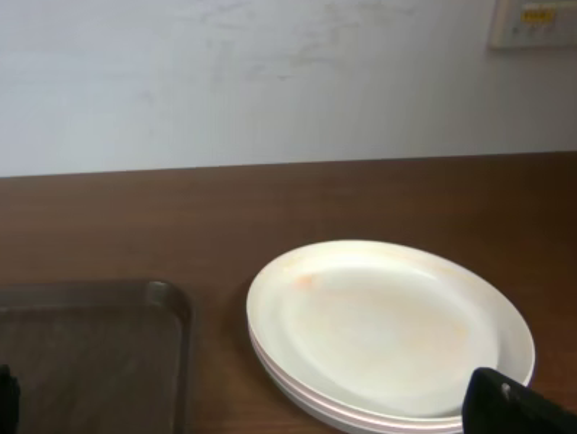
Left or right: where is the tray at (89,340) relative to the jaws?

left

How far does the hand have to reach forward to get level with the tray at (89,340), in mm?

207 millimeters

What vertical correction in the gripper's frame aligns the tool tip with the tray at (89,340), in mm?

down 157 millimeters

